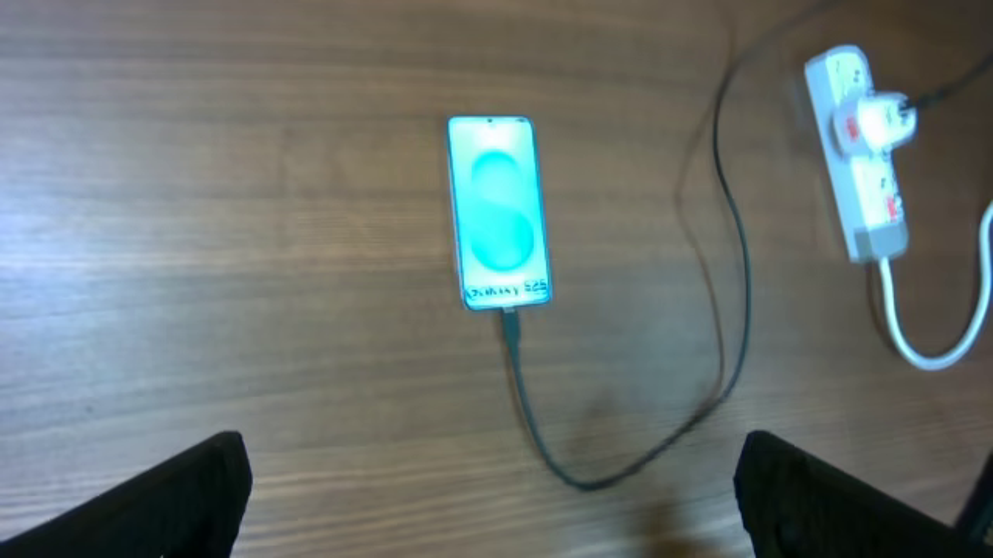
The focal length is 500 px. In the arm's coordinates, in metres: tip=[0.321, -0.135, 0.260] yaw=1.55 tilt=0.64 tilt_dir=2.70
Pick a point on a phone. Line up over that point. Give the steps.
Phone: at (498, 211)
Going straight down, the gripper lands at: (382, 370)
Gap right in the image ≈ 0.082 m
Gap up in the image ≈ 0.120 m
Image right, in the arm's axes = (cos(yaw), sin(yaw)) = (cos(1.55), sin(1.55)) = (0.021, 1.000)
Image up, in the arm's axes = (-sin(yaw), cos(yaw)) = (-1.000, 0.021)
Move = gap right · image right + gap up · image up = 0.082 · (0.021, 1.000) + 0.120 · (-1.000, 0.021) = (-0.118, 0.085) m
New position = tip + move = (0.321, -0.135) + (-0.118, 0.085) = (0.203, -0.050) m
Distance to move = √((-0.118)² + 0.085²) = 0.145 m
Lined up before the move (within 0.02 m)? 0.145 ≥ 0.02, so no
